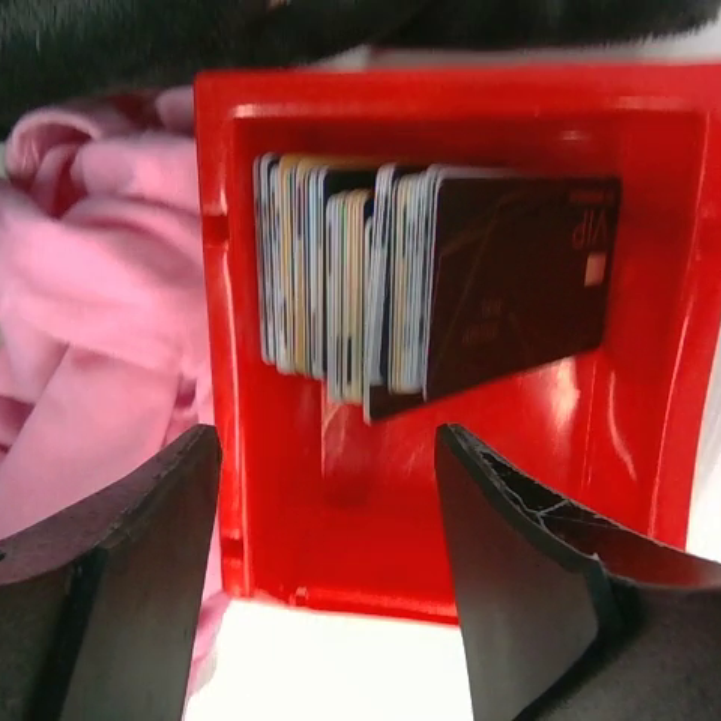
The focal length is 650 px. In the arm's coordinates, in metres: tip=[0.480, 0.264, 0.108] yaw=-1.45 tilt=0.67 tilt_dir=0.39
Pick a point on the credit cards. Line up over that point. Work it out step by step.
Credit cards: at (448, 286)
Spot straight below the gripper: (343, 405)
Offset right in the image ≈ 0.025 m
Offset up in the image ≈ 0.032 m
Image right, in the arm's axes = (cos(yaw), sin(yaw)) = (cos(-1.45), sin(-1.45)) = (0.121, -0.993)
Image up, in the arm's axes = (-sin(yaw), cos(yaw)) = (0.993, 0.121)
Move = offset right * image right + offset up * image up = 0.025 * (0.121, -0.993) + 0.032 * (0.993, 0.121) = (0.035, -0.021) m
Goal = tip + move = (0.480, 0.264) + (0.035, -0.021) = (0.515, 0.243) m
Distance to move = sqrt(0.035^2 + (-0.021)^2) = 0.041 m
Lined up before the move (within 0.02 m)? 0.041 >= 0.02, so no
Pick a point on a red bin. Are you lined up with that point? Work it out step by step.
Red bin: at (643, 376)
Spot straight below the gripper: (343, 405)
Offset right in the image ≈ 0.077 m
Offset up in the image ≈ 0.008 m
Image right, in the arm's axes = (cos(yaw), sin(yaw)) = (cos(-1.45), sin(-1.45)) = (0.121, -0.993)
Image up, in the arm's axes = (-sin(yaw), cos(yaw)) = (0.993, 0.121)
Move = offset right * image right + offset up * image up = 0.077 * (0.121, -0.993) + 0.008 * (0.993, 0.121) = (0.017, -0.075) m
Goal = tip + move = (0.480, 0.264) + (0.017, -0.075) = (0.497, 0.189) m
Distance to move = sqrt(0.017^2 + (-0.075)^2) = 0.077 m
Lined up (within 0.02 m)? 0.077 >= 0.02, so no
